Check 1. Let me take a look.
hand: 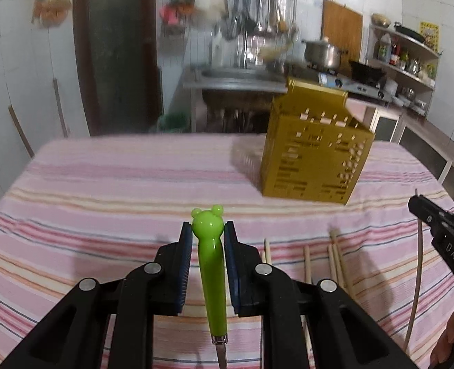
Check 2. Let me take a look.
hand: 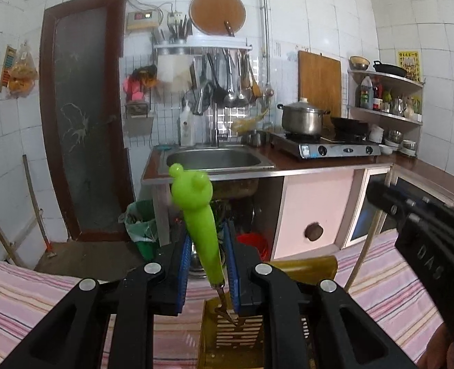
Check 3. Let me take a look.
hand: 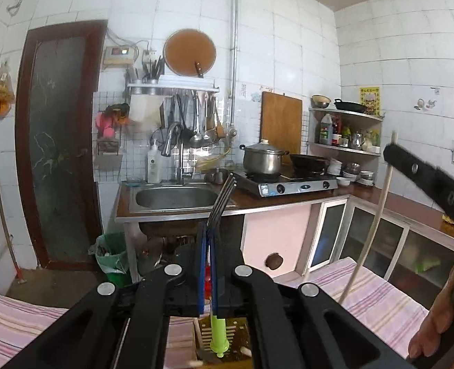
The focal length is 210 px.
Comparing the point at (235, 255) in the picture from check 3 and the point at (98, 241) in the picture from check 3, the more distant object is the point at (98, 241) in the picture from check 3.
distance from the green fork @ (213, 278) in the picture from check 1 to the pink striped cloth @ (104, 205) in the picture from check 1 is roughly 23.2 cm
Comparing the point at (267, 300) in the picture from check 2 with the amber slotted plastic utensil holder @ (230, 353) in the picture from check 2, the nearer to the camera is the point at (267, 300) in the picture from check 2.
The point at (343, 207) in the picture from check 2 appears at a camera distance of 124.0 cm.
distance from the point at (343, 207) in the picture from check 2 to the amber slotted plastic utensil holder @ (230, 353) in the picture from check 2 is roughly 127.7 cm
